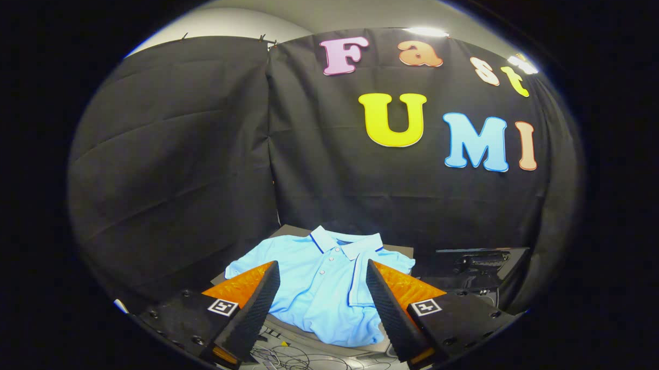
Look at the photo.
whats closer to the camera pixel 450,201 or pixel 335,308
Tell me briefly.
Answer:
Pixel 335,308 is nearer the lens.
For this image, determine the depth of pixel 190,210. Measure in centimeters. Tell me briefly.
Answer:
I'd say 53.4 cm.
How far apart, point to point, are pixel 285,111 and pixel 190,210? Measure in centimeters. Tell me briefly.
Answer:
That's roughly 67.8 cm.
Please tell me the depth of pixel 285,111 as seen from the camera. Measure in centimeters. Tell me briefly.
Answer:
About 77.0 cm from the camera.
